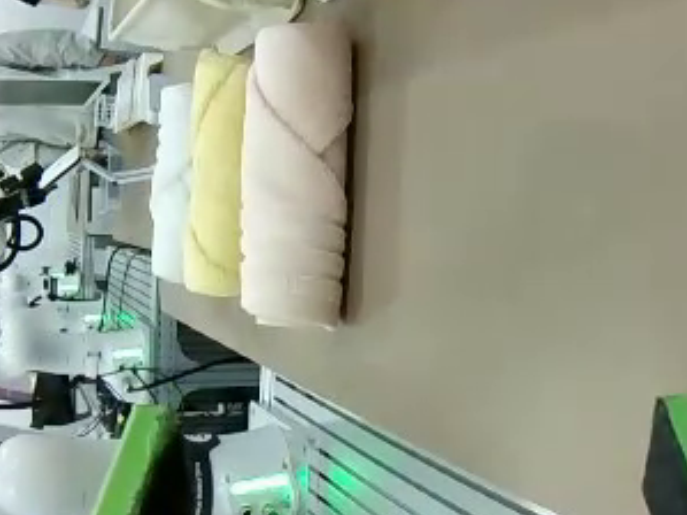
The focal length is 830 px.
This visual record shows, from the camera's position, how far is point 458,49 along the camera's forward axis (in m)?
0.46

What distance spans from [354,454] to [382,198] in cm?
47.1

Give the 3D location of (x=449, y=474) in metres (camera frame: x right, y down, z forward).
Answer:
(0.094, 0.200, 0.744)

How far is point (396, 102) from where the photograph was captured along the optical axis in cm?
53.6

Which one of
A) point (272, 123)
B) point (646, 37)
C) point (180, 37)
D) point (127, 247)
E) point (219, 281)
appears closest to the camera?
point (646, 37)

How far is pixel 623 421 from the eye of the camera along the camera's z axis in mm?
333

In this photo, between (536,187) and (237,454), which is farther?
(237,454)

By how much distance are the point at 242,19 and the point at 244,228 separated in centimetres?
26.1

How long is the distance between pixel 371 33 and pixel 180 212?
35.9 centimetres

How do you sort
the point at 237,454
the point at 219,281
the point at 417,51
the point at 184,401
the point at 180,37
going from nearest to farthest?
the point at 417,51 → the point at 219,281 → the point at 180,37 → the point at 237,454 → the point at 184,401

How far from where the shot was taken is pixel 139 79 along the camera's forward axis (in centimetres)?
254.8

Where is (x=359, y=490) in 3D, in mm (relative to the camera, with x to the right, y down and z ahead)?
(15, 264, 921)

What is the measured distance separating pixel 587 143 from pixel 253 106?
0.953 ft

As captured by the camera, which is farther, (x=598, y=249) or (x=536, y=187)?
(x=536, y=187)

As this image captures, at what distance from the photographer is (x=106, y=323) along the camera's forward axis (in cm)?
287.5

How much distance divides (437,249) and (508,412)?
113mm

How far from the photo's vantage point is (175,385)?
2.17m

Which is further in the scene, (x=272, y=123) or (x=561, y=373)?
(x=272, y=123)

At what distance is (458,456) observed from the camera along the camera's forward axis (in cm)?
45.4

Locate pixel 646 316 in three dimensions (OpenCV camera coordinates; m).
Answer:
(0.123, 0.025, 0.323)

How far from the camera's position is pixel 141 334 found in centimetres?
226.5

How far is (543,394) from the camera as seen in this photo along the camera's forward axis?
15.13 inches
